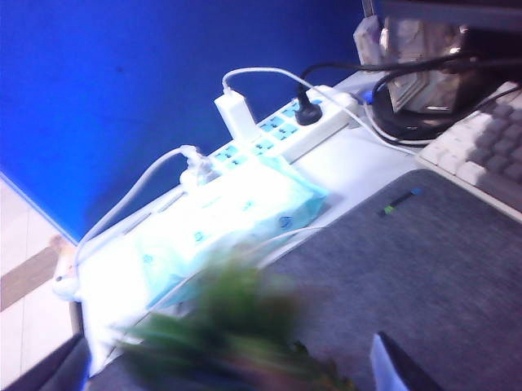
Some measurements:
gripper to the wipes pack at [228, 216]: go left or go right?
Left
how much further forward from the gripper tips to the wipes pack at [228, 216]
28.0 centimeters
